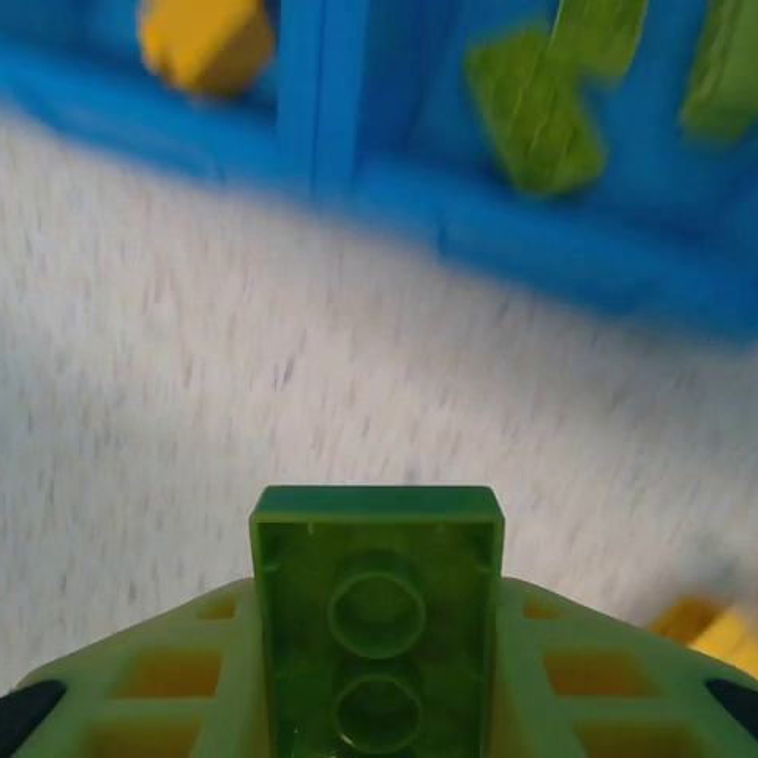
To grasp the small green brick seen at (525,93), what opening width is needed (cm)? 3.6 centimeters
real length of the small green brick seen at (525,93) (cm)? 6.4 centimeters
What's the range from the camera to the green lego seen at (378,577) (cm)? 7.8 centimeters
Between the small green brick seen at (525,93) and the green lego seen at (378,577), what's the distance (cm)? 20.7 centimeters
